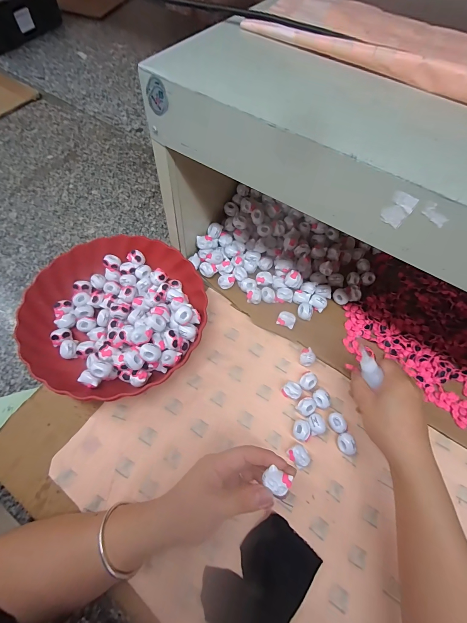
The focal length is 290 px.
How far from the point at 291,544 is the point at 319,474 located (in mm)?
79

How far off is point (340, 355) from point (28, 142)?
0.747 meters

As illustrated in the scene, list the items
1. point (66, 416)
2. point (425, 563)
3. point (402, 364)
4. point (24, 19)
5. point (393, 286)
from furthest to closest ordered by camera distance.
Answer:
point (24, 19) → point (393, 286) → point (402, 364) → point (66, 416) → point (425, 563)

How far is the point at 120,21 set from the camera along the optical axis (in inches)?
34.53

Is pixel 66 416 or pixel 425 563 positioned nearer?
pixel 425 563

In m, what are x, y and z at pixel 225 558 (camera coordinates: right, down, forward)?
(-0.009, 0.265, 0.306)

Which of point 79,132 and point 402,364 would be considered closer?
point 402,364

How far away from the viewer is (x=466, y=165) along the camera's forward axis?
205 millimetres

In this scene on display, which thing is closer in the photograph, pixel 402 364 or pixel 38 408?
pixel 38 408

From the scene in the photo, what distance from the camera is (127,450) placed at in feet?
1.147

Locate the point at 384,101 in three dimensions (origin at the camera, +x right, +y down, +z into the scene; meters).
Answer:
(0.123, -0.171, 0.233)

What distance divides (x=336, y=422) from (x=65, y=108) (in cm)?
86.5

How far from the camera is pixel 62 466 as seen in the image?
1.104ft

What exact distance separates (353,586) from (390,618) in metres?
0.040

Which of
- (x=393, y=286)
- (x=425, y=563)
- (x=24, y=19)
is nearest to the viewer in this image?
(x=425, y=563)

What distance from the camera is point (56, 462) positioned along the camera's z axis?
13.31 inches

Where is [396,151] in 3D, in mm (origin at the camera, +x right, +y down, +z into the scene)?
(118, -116, 207)

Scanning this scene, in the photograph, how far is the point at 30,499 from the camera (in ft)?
1.054

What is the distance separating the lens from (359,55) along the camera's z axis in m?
0.255

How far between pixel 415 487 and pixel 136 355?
1.037ft

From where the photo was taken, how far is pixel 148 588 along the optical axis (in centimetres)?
29.1

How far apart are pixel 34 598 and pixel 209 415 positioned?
8.65 inches

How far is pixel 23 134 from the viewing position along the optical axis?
0.616 metres
